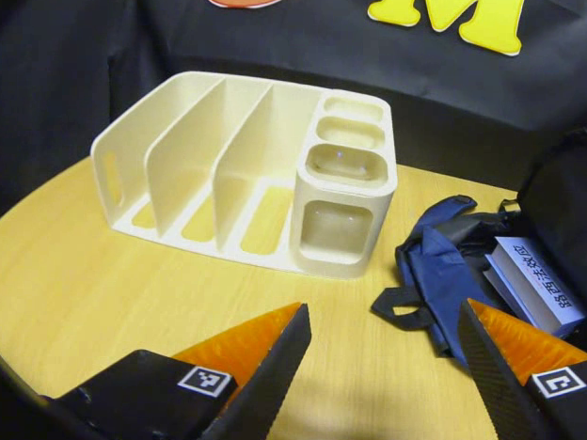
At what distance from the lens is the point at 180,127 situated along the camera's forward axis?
0.339m

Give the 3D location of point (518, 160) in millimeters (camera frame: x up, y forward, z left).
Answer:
(151, 528, -512)

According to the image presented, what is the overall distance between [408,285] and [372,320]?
0.064m

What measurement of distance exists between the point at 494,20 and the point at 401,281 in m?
0.609

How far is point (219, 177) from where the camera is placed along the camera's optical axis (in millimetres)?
309

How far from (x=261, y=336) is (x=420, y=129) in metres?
0.602

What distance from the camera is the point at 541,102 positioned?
0.423m

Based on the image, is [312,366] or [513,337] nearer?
[513,337]

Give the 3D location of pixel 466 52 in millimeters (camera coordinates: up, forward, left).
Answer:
(396, 443, -330)

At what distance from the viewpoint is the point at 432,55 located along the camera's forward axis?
480 mm

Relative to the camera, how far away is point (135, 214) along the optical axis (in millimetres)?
390

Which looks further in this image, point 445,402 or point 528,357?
point 445,402

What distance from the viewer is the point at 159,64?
65.1 centimetres

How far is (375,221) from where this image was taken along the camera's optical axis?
279 mm

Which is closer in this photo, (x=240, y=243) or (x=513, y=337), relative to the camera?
(x=513, y=337)

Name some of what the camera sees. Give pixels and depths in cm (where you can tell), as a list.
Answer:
- wooden table (102, 286)
- white book (540, 285): 23.3 cm
- white bookshelf (243, 169): 39.1 cm
- blue schoolbag (436, 273): 31.1 cm

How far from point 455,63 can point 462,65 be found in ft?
0.049

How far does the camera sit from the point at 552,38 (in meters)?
0.324
